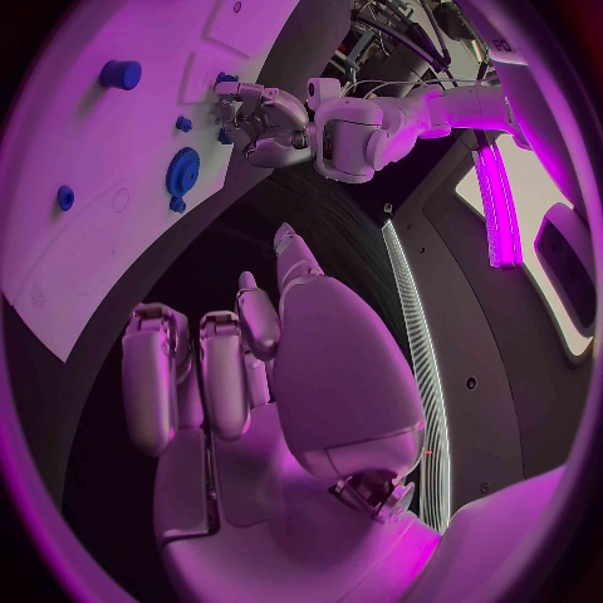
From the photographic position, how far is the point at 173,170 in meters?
0.159

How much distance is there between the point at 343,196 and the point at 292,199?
138.1 cm

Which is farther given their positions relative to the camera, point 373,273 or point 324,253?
point 373,273

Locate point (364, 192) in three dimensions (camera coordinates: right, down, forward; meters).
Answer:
(1.169, -1.498, 2.542)

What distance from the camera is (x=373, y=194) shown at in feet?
8.294

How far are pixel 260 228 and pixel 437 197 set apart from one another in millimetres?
2523

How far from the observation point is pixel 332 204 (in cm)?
184.4

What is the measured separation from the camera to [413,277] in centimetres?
171.9

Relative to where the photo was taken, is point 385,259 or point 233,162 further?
point 385,259

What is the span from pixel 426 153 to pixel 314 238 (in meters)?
2.784

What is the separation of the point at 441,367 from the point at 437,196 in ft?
6.552

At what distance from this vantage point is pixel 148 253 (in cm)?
20.3

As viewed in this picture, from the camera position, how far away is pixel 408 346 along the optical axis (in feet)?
4.740

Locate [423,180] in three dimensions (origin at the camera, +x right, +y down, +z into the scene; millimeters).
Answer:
(2231, -1706, 2171)

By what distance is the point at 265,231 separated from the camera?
98.0 cm

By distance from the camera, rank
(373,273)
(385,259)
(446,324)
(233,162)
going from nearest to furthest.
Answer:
(233,162) → (446,324) → (373,273) → (385,259)

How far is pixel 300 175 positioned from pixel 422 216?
1793 mm

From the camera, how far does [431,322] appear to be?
4.252 feet

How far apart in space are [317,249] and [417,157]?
2710 millimetres

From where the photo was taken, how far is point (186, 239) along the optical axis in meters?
0.314

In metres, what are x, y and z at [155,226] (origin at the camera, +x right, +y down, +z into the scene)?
(-0.210, -0.088, 0.188)

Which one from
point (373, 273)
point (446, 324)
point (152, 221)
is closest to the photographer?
point (152, 221)

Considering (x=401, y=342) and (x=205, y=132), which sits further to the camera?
(x=401, y=342)
